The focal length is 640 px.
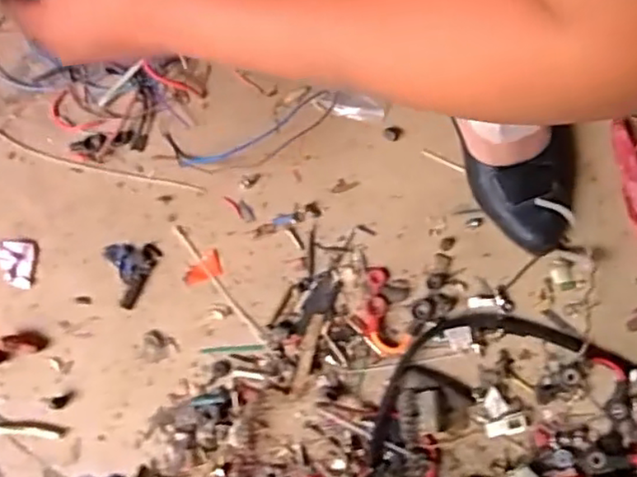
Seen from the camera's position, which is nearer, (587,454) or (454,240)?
(587,454)

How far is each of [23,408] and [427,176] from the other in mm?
359

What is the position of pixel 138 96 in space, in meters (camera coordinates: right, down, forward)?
(-0.158, -0.128, 0.585)

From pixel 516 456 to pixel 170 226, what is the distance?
327 mm

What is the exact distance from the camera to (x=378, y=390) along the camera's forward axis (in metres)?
0.504

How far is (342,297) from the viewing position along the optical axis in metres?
0.524

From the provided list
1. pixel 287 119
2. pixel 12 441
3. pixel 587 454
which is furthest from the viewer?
pixel 287 119

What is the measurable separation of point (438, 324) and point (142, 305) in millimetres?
235

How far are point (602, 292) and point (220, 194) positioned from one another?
32.8cm

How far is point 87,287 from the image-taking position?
1.809 feet

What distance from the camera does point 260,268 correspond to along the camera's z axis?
53.8 cm

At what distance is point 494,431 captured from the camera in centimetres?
47.9

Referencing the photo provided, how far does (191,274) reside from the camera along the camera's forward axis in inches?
21.20

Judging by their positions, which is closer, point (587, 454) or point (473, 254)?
point (587, 454)

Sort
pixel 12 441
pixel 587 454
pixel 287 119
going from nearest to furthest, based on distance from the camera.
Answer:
pixel 587 454
pixel 12 441
pixel 287 119

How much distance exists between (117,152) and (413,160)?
257 mm

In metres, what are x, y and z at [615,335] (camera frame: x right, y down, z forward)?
(0.237, 0.077, 0.497)

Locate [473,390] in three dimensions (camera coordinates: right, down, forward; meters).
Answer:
(0.120, 0.115, 0.495)

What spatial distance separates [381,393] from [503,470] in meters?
0.105

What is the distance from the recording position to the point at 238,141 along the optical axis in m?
0.572

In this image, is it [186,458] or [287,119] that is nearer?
[186,458]

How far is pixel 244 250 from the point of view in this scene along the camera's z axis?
1.786ft

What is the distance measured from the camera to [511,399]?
1.611 ft
